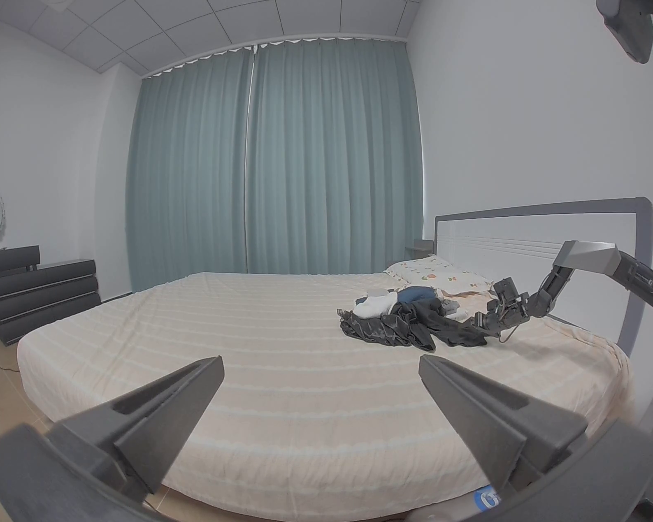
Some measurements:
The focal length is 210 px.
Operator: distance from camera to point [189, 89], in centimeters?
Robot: 171.6 cm
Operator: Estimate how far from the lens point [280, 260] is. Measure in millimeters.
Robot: 1986 mm
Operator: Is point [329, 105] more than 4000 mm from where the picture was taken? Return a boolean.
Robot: false
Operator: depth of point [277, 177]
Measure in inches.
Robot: 73.9 in
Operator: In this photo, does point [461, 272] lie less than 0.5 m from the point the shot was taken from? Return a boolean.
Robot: false
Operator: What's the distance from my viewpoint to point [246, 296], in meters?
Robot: 1.077 m
